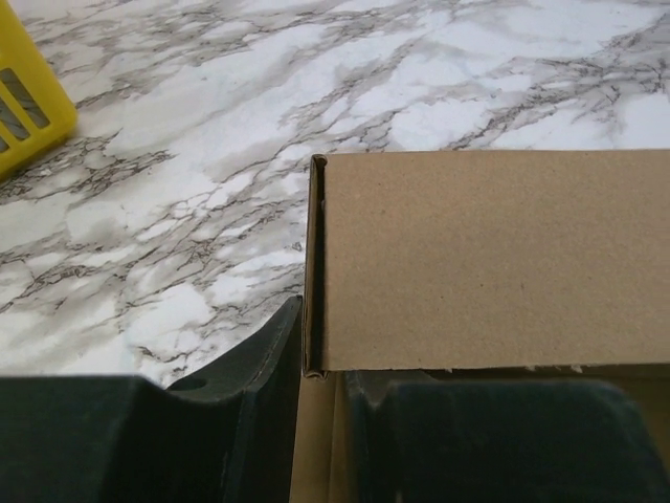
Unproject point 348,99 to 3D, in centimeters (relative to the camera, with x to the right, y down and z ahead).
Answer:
(0.7, -10.8, 28.2)

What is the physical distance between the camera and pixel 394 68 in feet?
0.963

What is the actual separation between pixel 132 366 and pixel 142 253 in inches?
2.60

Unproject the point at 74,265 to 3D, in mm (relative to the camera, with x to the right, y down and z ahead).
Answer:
(-150, 5, 232)

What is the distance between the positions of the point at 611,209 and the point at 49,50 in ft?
1.501

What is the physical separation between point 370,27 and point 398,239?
29.8cm

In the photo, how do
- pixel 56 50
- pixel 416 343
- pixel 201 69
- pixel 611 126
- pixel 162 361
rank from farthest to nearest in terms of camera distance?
1. pixel 56 50
2. pixel 201 69
3. pixel 611 126
4. pixel 162 361
5. pixel 416 343

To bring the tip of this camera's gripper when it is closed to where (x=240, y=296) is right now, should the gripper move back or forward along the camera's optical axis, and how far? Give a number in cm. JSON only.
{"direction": "forward", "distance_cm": 6.0}

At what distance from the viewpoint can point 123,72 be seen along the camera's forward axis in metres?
0.333

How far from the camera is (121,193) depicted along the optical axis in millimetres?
259

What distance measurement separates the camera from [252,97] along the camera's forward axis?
0.294 metres

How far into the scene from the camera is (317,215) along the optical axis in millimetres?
94

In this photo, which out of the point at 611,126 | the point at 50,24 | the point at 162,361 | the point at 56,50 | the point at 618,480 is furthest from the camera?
the point at 50,24

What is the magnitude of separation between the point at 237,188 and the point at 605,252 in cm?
20.6

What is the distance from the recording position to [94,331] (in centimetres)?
20.8

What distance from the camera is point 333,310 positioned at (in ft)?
0.281

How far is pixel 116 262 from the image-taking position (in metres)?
0.230

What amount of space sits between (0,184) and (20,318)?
116 mm

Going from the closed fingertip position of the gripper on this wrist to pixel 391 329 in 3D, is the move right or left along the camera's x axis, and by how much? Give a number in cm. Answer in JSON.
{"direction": "right", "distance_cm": 1.7}

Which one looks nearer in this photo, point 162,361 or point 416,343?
point 416,343

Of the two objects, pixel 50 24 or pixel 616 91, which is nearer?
pixel 616 91

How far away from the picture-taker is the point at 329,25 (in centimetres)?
33.4

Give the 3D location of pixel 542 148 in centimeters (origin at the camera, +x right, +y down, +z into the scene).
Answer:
(12.0, -6.4, 23.9)

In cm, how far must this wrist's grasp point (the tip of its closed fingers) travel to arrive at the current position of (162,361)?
9.6

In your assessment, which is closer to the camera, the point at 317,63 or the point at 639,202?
the point at 639,202

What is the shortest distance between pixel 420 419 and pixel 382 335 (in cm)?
5.2

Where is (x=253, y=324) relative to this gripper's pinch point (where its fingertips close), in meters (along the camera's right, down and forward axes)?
(-0.035, 0.014, 0.051)
